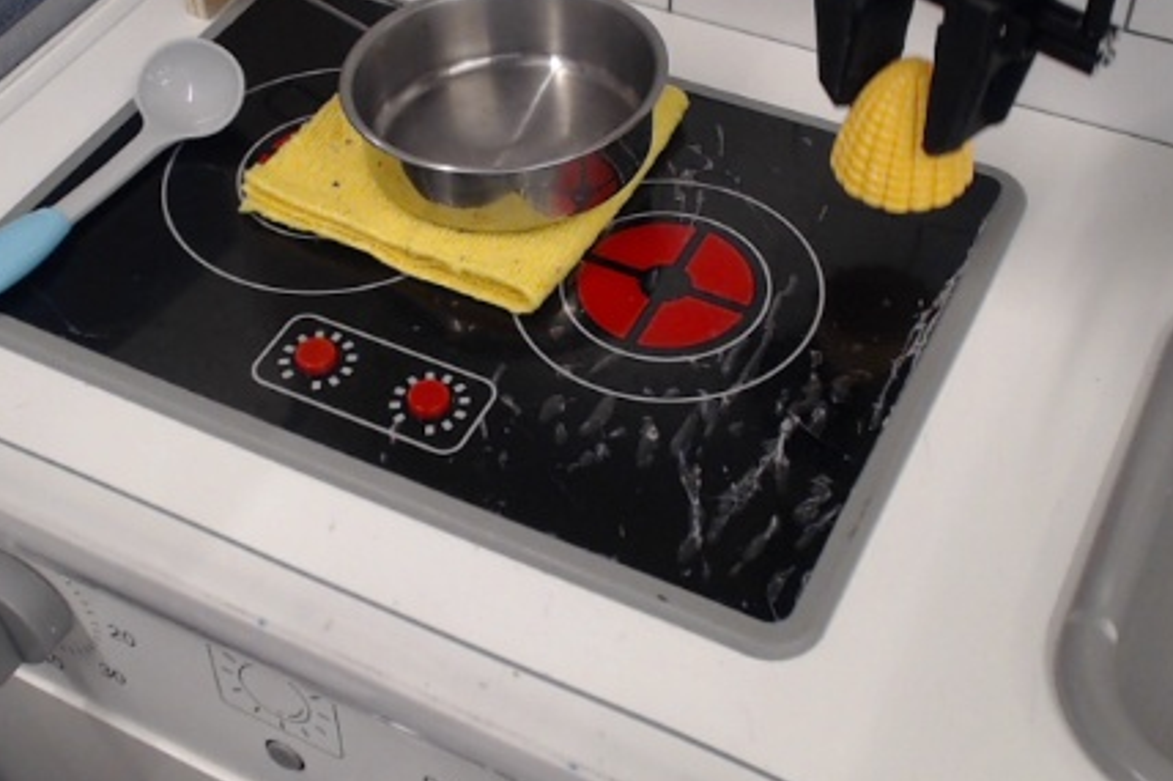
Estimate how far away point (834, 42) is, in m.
0.452
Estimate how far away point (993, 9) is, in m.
0.407
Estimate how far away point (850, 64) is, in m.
0.456
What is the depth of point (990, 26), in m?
0.409
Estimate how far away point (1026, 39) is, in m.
0.415
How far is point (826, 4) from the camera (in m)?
0.447
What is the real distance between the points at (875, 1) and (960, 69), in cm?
4.2
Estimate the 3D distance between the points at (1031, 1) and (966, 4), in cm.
1.7
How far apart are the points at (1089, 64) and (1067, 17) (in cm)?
1.3
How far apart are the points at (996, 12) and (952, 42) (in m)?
0.017
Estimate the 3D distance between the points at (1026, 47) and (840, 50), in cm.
5.1
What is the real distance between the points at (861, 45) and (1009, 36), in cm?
5.1
